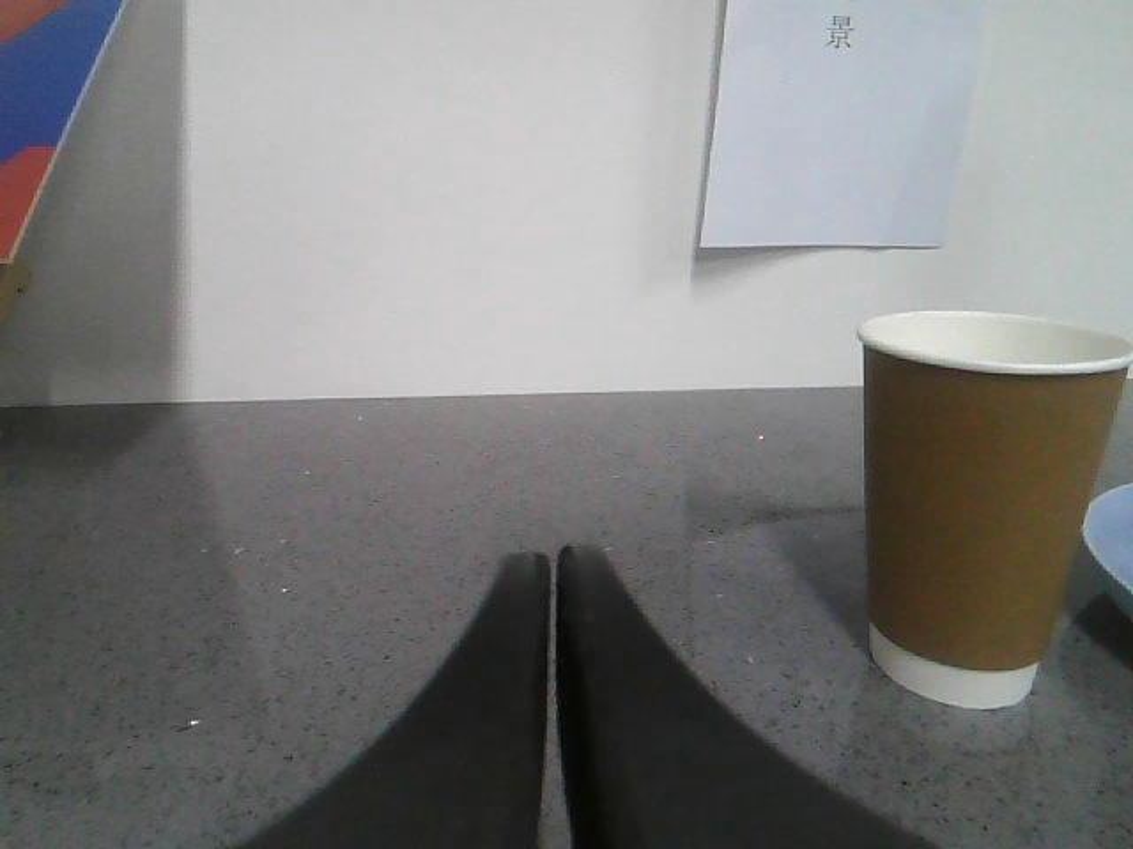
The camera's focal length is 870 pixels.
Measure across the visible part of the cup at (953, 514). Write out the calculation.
Actual size ≈ 14.6 cm
Edge pixels: (911, 691), (1002, 316)
Size in pixels = √((1002 − 911)² + (691 − 316)²) = 386 px
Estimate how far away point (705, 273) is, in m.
0.675
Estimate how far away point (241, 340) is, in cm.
66.0
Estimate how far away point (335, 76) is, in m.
0.613
